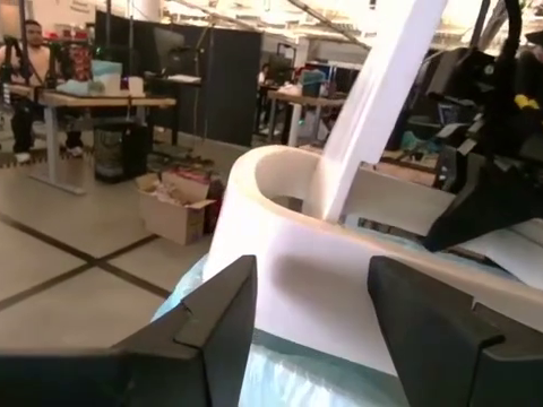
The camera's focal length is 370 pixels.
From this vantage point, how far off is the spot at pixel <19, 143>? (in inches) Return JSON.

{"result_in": 143.8}

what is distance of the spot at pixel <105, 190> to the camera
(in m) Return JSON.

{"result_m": 3.333}

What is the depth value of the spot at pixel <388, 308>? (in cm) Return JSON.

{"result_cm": 9.0}

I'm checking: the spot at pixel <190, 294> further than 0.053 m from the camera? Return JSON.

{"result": true}

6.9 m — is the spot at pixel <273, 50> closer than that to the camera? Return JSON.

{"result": true}

